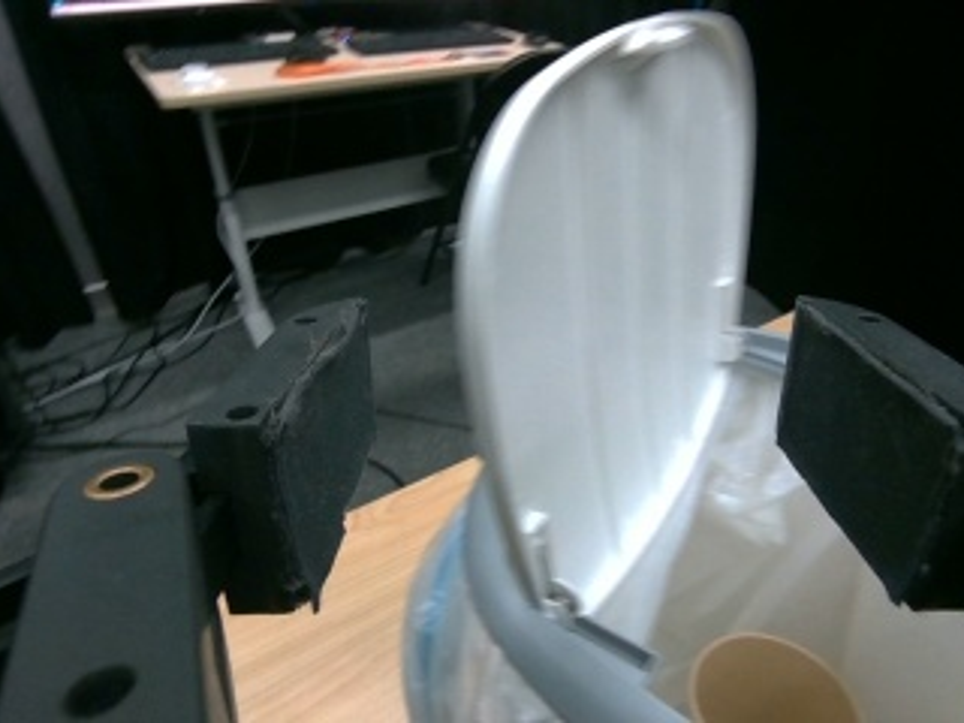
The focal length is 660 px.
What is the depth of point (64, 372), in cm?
175.3
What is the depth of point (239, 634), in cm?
42.5
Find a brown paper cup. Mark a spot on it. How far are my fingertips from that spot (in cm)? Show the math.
Where the fingertips would meet: pixel (562, 333), depth ≈ 10.8 cm
Brown paper cup: pixel (769, 685), depth ≈ 30.4 cm
Forward = object depth − fingertip depth = 30.4 − 10.8 = 19.6 cm
Right of the fingertips ≈ 10.6 cm
Down from the fingertips ≈ 15.6 cm
Distance = √(forward² + right² + down²) = √(19.6² + 10.6² + 15.6²) = 27.2 cm
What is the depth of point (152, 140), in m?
1.794
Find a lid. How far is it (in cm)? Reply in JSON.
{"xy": [604, 302], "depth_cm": 17.6}
